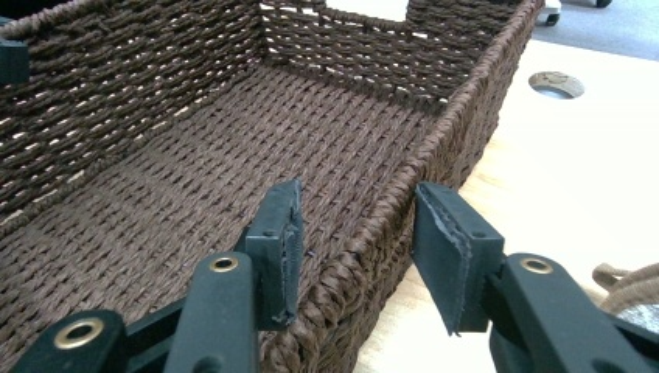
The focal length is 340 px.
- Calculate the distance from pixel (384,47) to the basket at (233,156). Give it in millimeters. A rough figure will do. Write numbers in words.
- One hundred sixty millimetres.
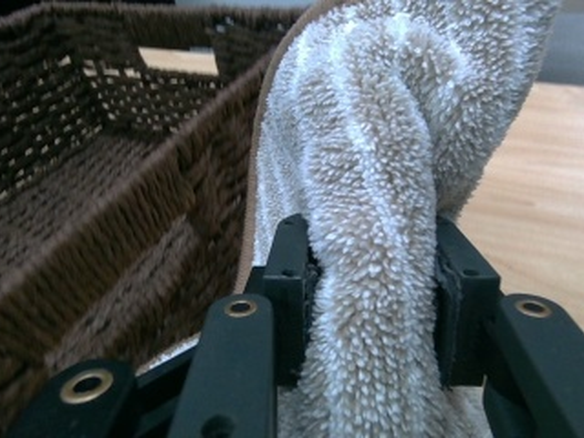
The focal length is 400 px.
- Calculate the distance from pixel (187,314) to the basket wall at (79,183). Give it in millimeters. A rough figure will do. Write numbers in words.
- Two hundred twelve millimetres.
